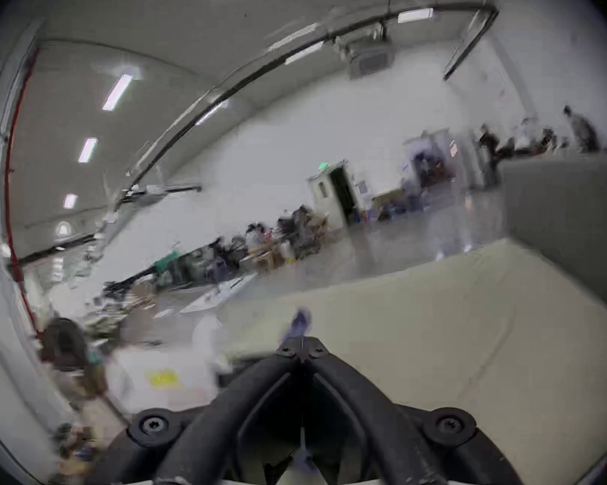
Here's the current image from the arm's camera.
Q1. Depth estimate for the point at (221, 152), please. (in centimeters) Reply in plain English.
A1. The point at (221, 152) has a depth from the camera of 793.3cm.

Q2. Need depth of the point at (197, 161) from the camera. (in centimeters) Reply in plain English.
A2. The camera is separated from the point at (197, 161) by 841.9cm.

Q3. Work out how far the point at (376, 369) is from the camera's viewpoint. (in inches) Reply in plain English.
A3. In camera coordinates, the point at (376, 369) has a depth of 26.5in.

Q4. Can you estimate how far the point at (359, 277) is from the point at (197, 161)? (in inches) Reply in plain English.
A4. Going straight from the point at (197, 161) to the point at (359, 277) covers 349.5in.

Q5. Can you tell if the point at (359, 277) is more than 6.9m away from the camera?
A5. No.

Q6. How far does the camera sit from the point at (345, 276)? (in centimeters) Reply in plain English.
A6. In camera coordinates, the point at (345, 276) has a depth of 310.2cm.

